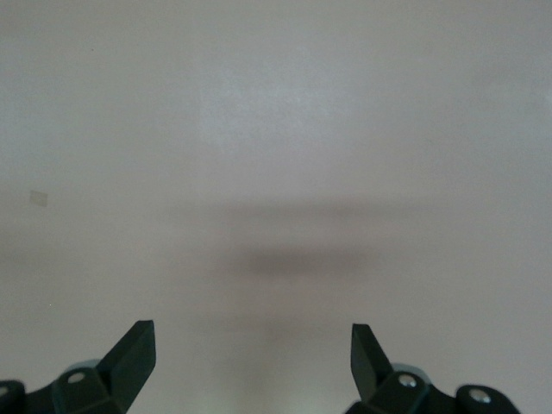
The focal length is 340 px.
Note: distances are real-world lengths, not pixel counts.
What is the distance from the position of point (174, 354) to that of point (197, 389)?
80 millimetres

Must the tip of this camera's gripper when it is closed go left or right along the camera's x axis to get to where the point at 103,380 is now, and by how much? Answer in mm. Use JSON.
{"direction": "left", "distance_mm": 49}

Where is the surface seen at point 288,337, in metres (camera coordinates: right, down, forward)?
(0.018, 0.230, 0.593)

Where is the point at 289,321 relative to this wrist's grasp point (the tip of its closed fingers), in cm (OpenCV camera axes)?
(3.0, 13.9, 42.4)

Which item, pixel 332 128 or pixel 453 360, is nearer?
pixel 332 128

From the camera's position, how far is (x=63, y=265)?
581 mm

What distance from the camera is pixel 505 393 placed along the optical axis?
60.0 centimetres

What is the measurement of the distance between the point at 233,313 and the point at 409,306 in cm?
30.8

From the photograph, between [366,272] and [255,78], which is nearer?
[255,78]

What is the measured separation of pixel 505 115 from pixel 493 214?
15.9 cm

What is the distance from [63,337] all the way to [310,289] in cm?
46.0

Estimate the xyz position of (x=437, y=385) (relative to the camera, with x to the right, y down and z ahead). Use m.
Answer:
(0.290, 0.323, 0.602)

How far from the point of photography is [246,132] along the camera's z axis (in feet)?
1.756

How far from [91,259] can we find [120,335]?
14.8cm

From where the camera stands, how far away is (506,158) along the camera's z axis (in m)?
0.532

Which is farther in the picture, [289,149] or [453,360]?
[453,360]

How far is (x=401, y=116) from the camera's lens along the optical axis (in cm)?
52.5

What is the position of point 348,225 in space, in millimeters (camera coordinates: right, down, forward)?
(116, 29, 557)

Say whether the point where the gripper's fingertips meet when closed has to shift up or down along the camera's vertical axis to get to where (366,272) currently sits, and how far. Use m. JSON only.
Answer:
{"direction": "down", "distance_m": 0.049}

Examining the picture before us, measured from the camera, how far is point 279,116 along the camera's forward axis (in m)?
0.530

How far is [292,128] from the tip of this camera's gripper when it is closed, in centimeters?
41.5

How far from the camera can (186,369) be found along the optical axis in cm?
60.9

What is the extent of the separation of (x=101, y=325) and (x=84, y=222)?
192 millimetres

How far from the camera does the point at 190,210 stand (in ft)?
1.833

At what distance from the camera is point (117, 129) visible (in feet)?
1.770
